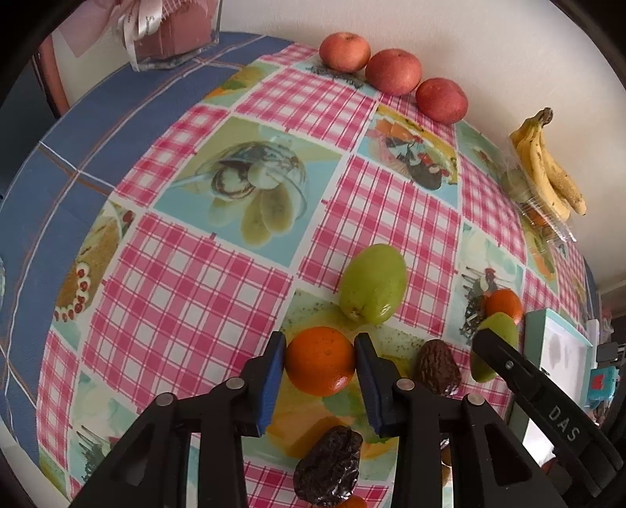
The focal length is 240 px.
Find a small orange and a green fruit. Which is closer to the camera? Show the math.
Small orange: at (503, 300), depth ≈ 16.4 cm
Green fruit: at (372, 284), depth ≈ 12.9 cm
Comparison: 12.9 < 16.4
Closer to the camera: green fruit
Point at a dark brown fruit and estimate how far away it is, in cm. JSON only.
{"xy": [435, 369], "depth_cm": 13.3}
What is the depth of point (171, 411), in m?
0.056
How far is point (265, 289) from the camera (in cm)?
14.8
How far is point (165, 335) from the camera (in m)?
0.125
